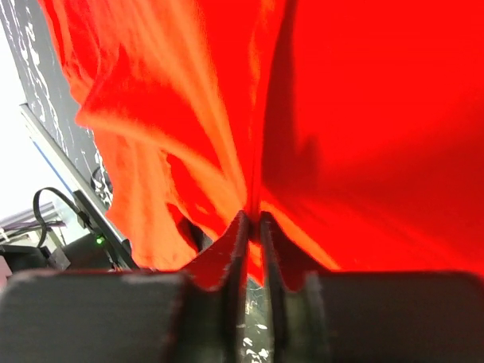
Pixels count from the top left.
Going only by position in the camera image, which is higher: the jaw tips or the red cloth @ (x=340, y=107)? In the camera image, the red cloth @ (x=340, y=107) appears higher than the jaw tips.
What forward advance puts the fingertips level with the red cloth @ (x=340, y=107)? The red cloth @ (x=340, y=107) lies ahead of the gripper tips, along the gripper axis, by 0.015 metres.
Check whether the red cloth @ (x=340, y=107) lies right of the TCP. yes
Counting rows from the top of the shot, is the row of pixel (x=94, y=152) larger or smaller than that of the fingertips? The row number is smaller for pixel (x=94, y=152).
